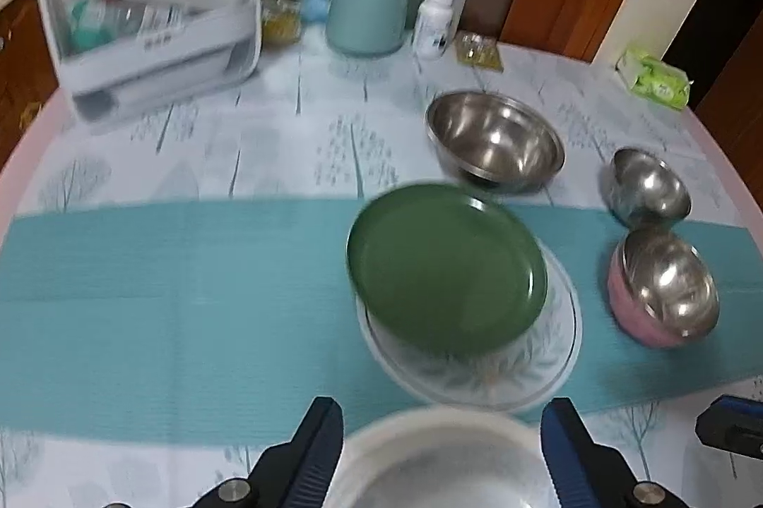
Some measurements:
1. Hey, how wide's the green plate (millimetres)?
About 174mm.
